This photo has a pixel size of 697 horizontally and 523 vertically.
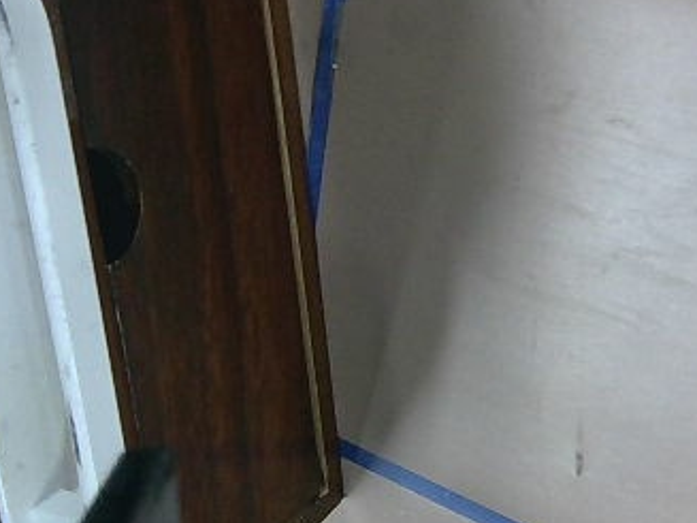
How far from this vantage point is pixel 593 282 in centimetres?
36.0

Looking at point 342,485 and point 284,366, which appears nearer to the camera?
point 284,366

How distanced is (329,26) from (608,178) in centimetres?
12.2

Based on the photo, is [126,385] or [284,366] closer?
[126,385]

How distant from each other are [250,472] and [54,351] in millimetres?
125

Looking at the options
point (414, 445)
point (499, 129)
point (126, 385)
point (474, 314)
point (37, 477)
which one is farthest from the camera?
point (414, 445)

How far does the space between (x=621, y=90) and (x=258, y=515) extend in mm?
216

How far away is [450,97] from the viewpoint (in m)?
0.366

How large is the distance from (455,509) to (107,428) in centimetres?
19.7

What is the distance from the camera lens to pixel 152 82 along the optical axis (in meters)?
0.332

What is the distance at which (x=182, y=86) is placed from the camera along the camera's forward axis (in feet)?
1.127

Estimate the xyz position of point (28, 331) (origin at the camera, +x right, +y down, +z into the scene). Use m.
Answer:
(-0.090, 0.020, 0.288)

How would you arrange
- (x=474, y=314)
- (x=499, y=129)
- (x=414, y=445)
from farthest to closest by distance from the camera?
(x=414, y=445) > (x=474, y=314) > (x=499, y=129)

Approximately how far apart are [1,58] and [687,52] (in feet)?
0.682

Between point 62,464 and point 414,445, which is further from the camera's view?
point 414,445

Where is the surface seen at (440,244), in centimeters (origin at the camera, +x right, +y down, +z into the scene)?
(3.6, -0.7, 38.9)

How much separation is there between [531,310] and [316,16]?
14.0 centimetres

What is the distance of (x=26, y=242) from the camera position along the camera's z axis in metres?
0.284

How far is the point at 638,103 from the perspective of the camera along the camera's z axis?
0.331m

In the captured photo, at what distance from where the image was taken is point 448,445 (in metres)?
0.420

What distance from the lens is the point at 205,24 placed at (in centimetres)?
35.1

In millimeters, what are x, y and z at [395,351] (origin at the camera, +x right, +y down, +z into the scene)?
(20, 37, 417)

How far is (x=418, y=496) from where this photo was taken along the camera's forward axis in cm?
43.7
